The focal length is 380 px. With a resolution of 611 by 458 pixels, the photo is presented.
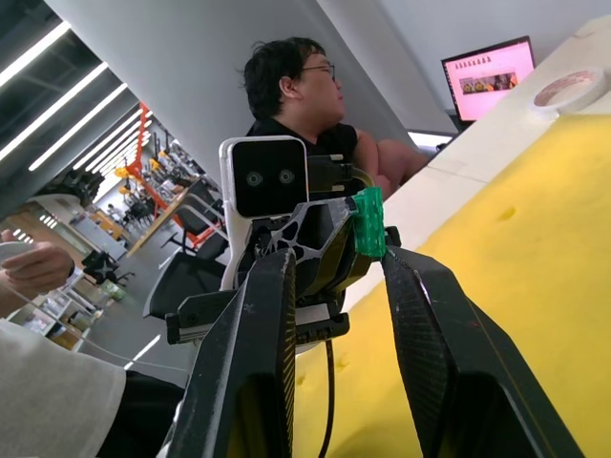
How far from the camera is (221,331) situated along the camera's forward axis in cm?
6.6

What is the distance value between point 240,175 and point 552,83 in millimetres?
585

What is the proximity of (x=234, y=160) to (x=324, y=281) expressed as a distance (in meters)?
0.102

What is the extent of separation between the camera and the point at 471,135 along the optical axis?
2.170 feet

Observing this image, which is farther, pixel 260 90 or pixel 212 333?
pixel 260 90

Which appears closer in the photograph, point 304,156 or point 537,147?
point 304,156

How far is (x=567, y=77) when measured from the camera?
0.551 meters

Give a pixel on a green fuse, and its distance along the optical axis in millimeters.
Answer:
(367, 221), 100 millimeters

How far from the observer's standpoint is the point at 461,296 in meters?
0.071

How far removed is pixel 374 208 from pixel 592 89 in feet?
1.864

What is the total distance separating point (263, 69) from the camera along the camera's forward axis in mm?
925

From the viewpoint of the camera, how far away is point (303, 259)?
119mm

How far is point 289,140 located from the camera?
0.686 ft

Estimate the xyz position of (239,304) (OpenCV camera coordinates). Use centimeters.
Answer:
(-1.3, 1.4, 7.1)

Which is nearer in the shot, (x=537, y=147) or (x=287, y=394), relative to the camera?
(x=287, y=394)

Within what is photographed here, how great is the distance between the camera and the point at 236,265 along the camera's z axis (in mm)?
201

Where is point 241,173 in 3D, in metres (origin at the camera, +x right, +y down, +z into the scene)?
(-0.035, -0.029, 0.200)

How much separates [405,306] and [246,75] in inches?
38.25
